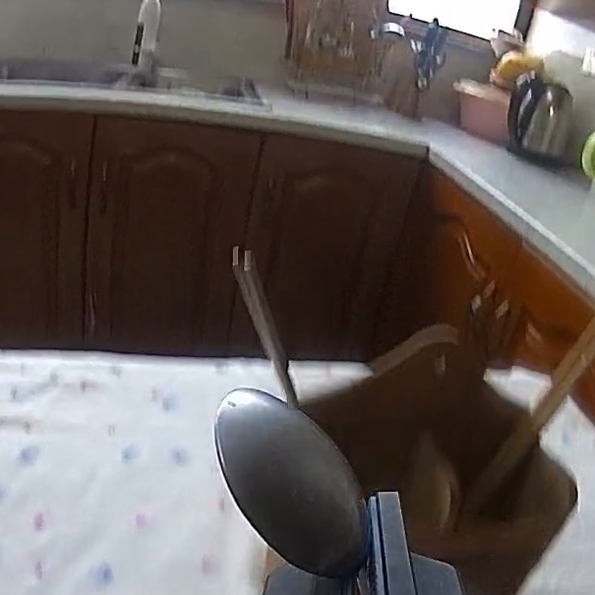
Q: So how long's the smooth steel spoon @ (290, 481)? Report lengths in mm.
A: 37
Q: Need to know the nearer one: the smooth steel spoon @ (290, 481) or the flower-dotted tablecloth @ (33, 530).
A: smooth steel spoon
